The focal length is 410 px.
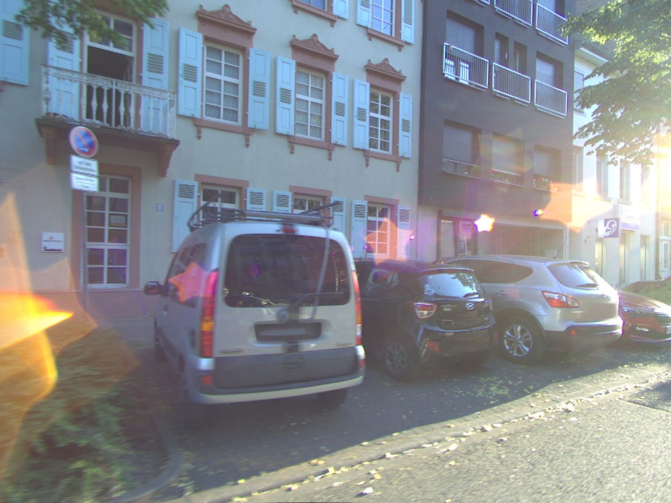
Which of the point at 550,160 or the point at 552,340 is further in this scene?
the point at 550,160

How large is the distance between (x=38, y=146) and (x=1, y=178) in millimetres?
873

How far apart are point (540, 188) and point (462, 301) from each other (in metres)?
13.6

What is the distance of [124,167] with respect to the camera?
28.6ft

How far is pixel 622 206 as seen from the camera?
20.7 meters

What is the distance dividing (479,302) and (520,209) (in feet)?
39.4

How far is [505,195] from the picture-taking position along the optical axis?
15632 millimetres

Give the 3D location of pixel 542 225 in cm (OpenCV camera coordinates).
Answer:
(881, -107, 1817)

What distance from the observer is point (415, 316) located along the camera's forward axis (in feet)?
16.9

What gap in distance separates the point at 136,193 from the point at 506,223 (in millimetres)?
15560

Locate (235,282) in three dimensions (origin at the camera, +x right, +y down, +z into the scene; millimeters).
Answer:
(-799, 239, 3255)

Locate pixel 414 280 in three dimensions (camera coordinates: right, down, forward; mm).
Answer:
(1016, 359, 5451)

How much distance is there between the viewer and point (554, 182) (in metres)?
17.4

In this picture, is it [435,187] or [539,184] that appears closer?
[435,187]

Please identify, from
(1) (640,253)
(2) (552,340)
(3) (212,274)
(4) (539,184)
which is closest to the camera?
(3) (212,274)

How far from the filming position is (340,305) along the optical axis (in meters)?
3.73

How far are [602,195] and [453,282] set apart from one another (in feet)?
58.7

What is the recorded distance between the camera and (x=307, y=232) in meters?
3.67

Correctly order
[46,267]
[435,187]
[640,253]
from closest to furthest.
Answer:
[46,267]
[435,187]
[640,253]

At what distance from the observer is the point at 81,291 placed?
826 centimetres

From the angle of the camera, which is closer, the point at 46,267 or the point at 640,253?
the point at 46,267

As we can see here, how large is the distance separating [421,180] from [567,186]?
838 centimetres

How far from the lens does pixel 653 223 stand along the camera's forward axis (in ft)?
74.5
